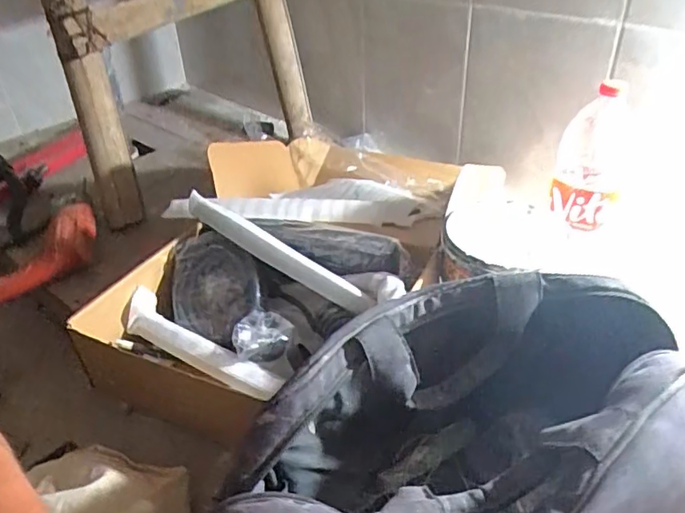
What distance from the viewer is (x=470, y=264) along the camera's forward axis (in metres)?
0.669

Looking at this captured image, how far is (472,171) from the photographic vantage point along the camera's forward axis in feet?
2.490

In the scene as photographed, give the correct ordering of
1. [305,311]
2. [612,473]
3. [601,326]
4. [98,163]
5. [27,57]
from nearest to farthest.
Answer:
1. [612,473]
2. [601,326]
3. [305,311]
4. [98,163]
5. [27,57]

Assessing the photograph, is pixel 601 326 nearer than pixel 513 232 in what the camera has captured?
Yes

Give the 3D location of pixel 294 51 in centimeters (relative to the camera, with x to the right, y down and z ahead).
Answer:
(-9.9, -42.9, 117.9)

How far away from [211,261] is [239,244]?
0.045 meters

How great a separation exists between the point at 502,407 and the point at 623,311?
13.2cm

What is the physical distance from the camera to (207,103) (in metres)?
1.656

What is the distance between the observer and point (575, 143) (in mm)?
803

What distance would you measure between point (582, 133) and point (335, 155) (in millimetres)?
454

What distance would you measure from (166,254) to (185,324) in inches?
3.94

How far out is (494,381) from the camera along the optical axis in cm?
49.2

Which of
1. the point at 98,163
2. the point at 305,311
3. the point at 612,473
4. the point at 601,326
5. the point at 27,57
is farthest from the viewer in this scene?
the point at 27,57

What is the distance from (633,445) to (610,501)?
0.138ft

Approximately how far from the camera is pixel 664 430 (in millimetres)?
324

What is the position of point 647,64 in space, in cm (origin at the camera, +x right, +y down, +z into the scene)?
(43.5, -27.4, 80.5)

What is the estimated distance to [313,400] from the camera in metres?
0.380

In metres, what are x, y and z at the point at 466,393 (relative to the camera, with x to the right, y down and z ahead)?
(0.110, 0.121, 0.498)

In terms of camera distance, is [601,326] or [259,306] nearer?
[601,326]

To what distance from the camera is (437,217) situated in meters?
0.950

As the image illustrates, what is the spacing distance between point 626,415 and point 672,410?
0.086 ft

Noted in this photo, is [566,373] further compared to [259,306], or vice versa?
[259,306]

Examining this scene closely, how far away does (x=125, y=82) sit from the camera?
151.8cm
